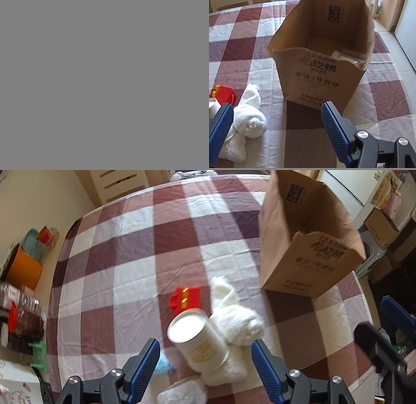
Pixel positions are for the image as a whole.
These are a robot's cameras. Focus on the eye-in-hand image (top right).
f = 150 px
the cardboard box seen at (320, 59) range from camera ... 22 cm.
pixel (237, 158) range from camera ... 25 cm.
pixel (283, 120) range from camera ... 33 cm.
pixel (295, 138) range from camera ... 31 cm.
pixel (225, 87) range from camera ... 31 cm.
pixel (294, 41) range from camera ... 32 cm.
